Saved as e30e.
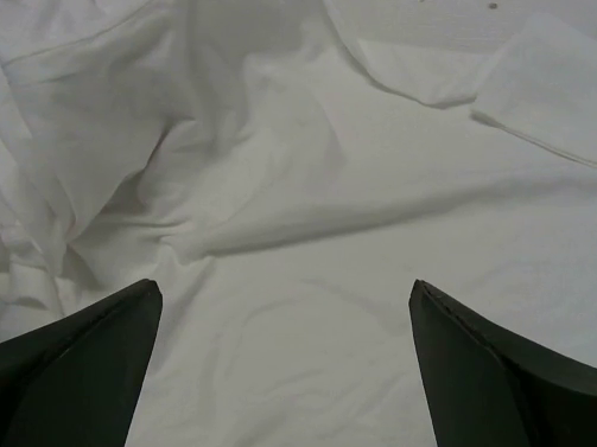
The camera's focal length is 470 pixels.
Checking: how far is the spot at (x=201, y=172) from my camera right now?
38.3 centimeters.
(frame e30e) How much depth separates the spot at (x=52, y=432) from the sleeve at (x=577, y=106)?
22.0 centimeters.
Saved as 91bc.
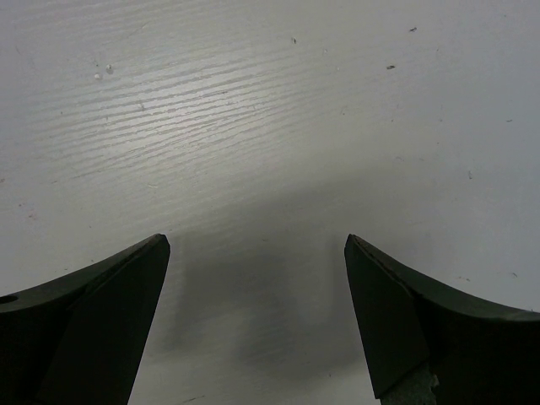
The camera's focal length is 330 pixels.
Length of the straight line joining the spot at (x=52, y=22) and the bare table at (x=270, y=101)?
10.6 centimeters.
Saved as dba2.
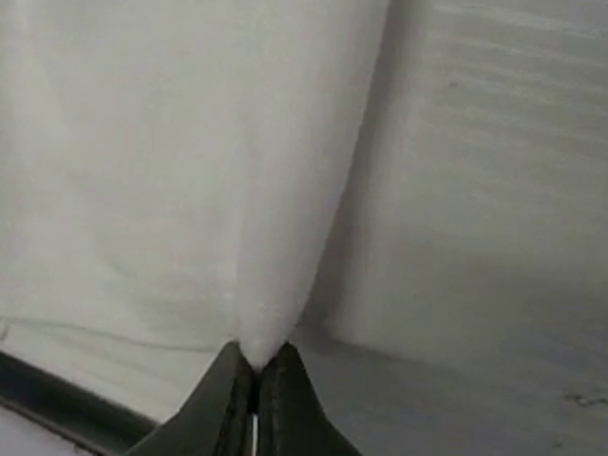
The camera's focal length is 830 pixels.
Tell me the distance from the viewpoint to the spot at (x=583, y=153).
11.2 centimeters.
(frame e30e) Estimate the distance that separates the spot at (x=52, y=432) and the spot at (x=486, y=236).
27.0 centimeters.
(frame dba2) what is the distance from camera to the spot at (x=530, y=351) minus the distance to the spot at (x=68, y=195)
-3.1 centimeters.
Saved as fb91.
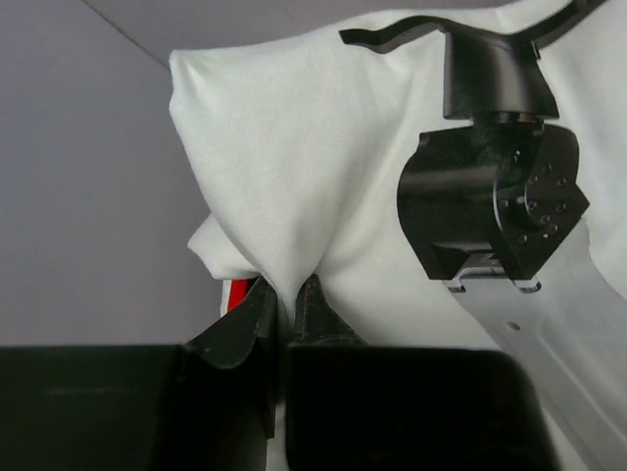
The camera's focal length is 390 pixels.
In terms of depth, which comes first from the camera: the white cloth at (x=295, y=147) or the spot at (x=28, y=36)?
The white cloth at (x=295, y=147).
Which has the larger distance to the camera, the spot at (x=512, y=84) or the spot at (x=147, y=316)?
The spot at (x=147, y=316).
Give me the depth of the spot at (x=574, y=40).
13.6 centimeters.
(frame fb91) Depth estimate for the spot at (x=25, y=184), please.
18.0 centimeters.
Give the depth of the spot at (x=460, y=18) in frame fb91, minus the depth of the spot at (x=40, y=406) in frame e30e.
5.6 centimeters.
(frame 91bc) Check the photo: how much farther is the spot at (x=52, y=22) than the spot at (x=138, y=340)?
3.2 centimeters.
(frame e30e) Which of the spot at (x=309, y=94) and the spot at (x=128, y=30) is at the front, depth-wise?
The spot at (x=128, y=30).
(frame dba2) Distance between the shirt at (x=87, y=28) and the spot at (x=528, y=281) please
8.4 centimeters.
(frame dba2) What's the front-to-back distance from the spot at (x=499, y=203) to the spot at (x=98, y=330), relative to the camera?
4.8 centimeters.
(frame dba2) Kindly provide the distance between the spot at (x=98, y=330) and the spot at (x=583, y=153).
10.2 centimeters.
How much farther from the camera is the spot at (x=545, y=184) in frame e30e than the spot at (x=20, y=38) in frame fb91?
11.7 centimeters.
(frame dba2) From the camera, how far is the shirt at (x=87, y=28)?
14.2 centimeters.
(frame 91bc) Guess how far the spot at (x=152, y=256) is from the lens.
12.9 centimeters.
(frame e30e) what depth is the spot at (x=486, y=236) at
29.6 centimeters.
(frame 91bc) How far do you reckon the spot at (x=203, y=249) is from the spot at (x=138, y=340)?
6.1 centimeters.
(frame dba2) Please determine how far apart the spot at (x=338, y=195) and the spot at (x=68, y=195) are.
5.7 centimeters.
